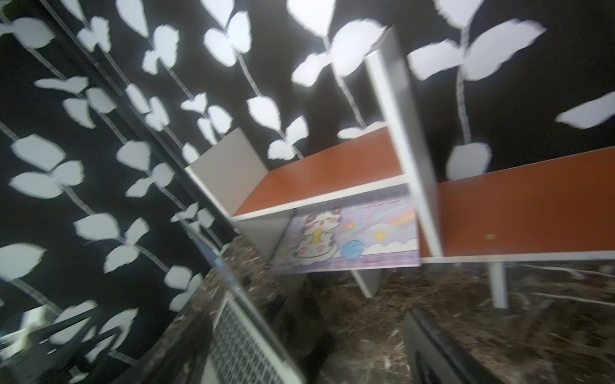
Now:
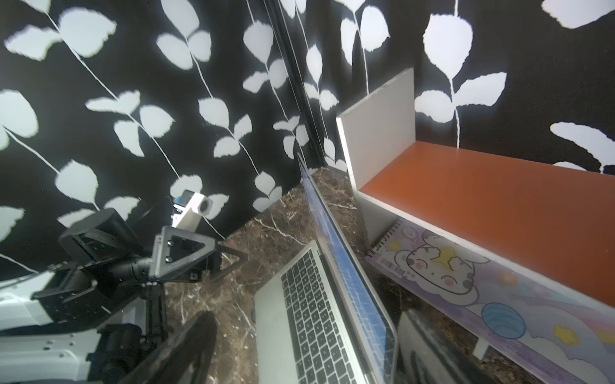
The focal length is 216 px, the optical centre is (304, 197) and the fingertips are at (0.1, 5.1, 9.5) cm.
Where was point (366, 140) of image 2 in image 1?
[222, 178]
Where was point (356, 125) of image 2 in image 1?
[208, 170]
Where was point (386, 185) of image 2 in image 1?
[252, 202]
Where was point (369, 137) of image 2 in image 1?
[224, 175]
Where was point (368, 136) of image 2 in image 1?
[223, 175]
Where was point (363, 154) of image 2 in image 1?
[225, 189]
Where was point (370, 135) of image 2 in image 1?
[224, 174]
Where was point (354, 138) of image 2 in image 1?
[211, 180]
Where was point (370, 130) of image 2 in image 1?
[222, 171]
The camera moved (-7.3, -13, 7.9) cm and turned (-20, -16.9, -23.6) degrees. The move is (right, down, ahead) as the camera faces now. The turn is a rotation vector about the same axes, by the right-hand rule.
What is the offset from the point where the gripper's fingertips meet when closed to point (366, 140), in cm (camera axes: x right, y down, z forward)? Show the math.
Match in image 1: (222, 178)
Lens distortion: small
With the camera's turn undone = (222, 178) rotated by (20, 16.9, 23.6) degrees = (314, 80)
Disparity in y = 80 - 140 = -60 px
Pixels from centre = 80 - 197 = -117 px
Depth = (focal length * move down - pixels from centre * move ahead) / disparity = (216 * (-13) - (-117) * 7.9) / (-60) = (-2808 - (-924.3)) / (-60) = -1883.7 / (-60) = 31.4 cm
Right of the camera: about 9.0 cm
Down from the camera: about -7.7 cm
From the fingertips = (right, down, depth) - fingertips = (9.0, -7.7, 31.4) - (0.1, 5.1, 9.5) = (8.9, -12.8, 21.9) cm
Between the fingers? no
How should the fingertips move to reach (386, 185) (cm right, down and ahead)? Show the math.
Match in image 1: (252, 202)
Lens distortion: small
With the camera's turn undone = (252, 202) rotated by (20, 16.9, 23.6) degrees = (333, 117)
Disparity in y = 117 - 185 = -68 px
Pixels from centre = 117 - 197 = -80 px
Depth = (focal length * move down - pixels from centre * move ahead) / disparity = (216 * (-13) - (-80) * 7.9) / (-68) = (-2808 - (-632)) / (-68) = -2176 / (-68) = 32.0 cm
Right of the camera: about 12.3 cm
Down from the camera: about -1.6 cm
From the fingertips = (right, down, depth) - fingertips = (12.3, -1.6, 32.0) - (0.1, 5.1, 9.5) = (12.2, -6.7, 22.5) cm
Between the fingers? no
